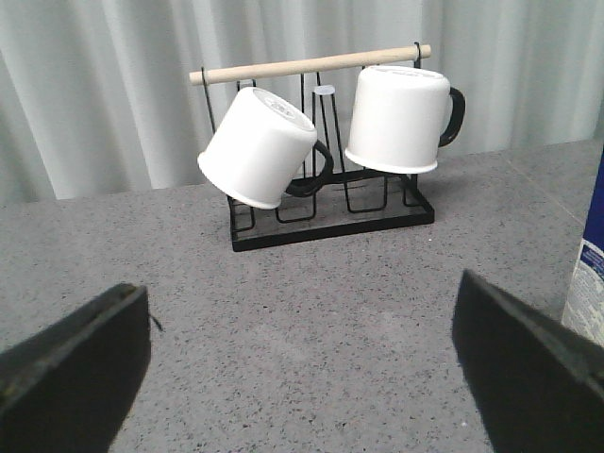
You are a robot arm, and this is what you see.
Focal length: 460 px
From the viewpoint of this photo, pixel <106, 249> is 54 cm away.
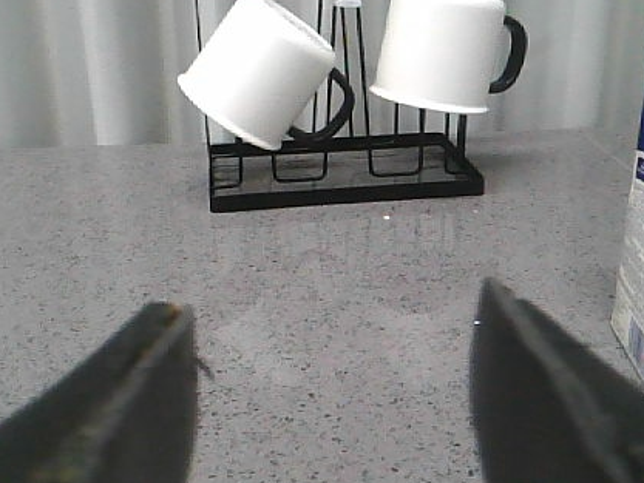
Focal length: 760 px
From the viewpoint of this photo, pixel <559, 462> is 9 cm away.
